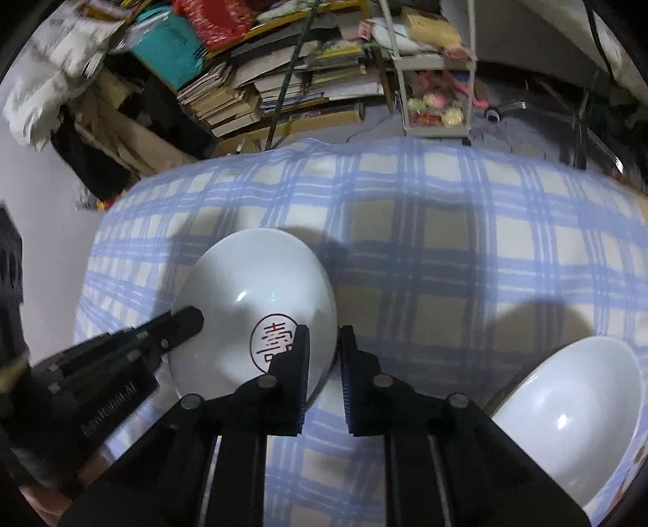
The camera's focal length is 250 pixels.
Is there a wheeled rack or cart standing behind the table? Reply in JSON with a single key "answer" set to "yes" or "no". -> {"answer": "yes"}
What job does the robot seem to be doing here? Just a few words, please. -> Picking up or moving dishes
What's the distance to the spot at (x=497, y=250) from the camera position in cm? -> approx. 12.8 centimetres
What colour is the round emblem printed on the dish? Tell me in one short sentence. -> The round emblem is red.
